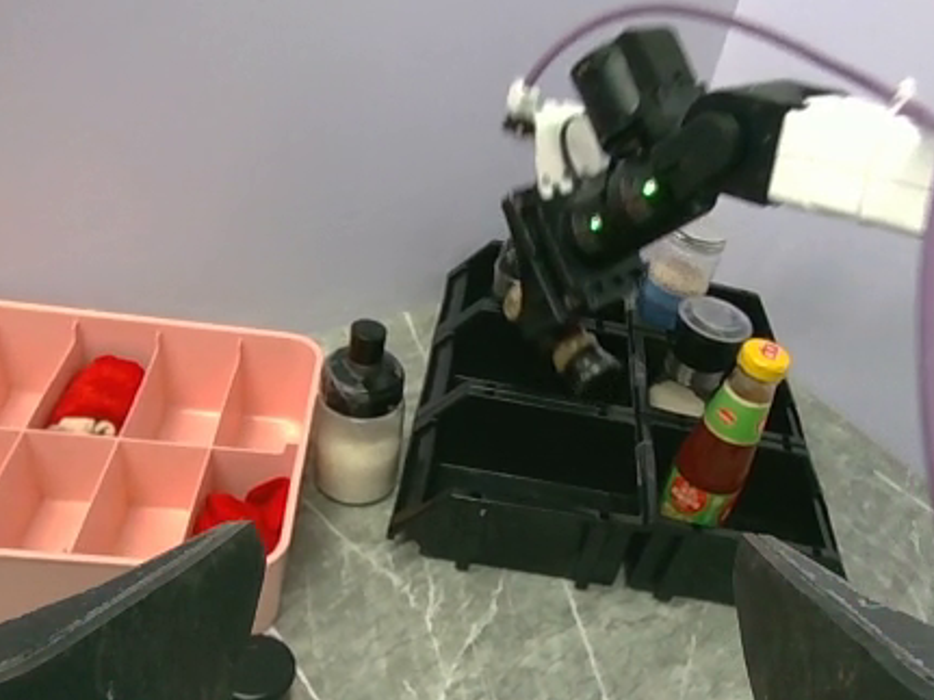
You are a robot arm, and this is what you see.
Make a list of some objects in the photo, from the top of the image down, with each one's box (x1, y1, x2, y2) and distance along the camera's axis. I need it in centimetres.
- black storage tray: [388, 243, 841, 602], 70.0 cm
- clear jar black lid: [672, 295, 752, 373], 67.1 cm
- clear plastic jar: [648, 295, 754, 418], 67.1 cm
- white bottle black cap: [347, 319, 386, 366], 57.3 cm
- clear plastic jar: [310, 319, 405, 505], 60.1 cm
- clear jar black lid: [321, 319, 405, 418], 58.5 cm
- red sauce bottle: [659, 338, 789, 527], 59.5 cm
- red cloth: [50, 355, 145, 433], 60.1 cm
- red cloth: [193, 477, 290, 555], 57.4 cm

